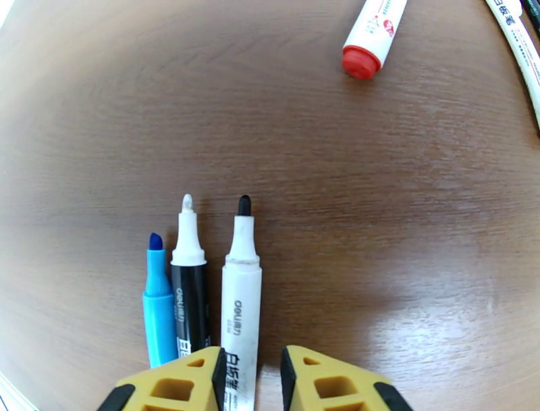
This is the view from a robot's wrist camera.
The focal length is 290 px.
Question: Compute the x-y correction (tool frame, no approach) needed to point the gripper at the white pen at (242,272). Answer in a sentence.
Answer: Aligning the claw with the white pen at (242,272) in the gripper frame takes 1 centimetre left and 2 centimetres up.

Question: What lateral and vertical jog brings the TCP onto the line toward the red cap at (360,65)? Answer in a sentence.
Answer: The horizontal and vertical correction to target the red cap at (360,65) is 4 centimetres right and 9 centimetres up.

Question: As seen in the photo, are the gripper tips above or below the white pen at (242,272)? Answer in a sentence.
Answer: In the photo, the gripper tips are below the white pen at (242,272).

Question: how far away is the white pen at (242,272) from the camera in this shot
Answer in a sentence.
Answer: Along the camera's viewing axis, the white pen at (242,272) is 10 centimetres out.

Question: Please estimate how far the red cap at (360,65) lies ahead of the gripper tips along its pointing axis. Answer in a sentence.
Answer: Only counting the approach direction, the red cap at (360,65) is forward of the fingertip plane by 4 centimetres.

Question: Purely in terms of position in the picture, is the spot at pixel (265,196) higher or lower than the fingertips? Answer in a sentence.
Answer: The spot at pixel (265,196) is higher in the picture.

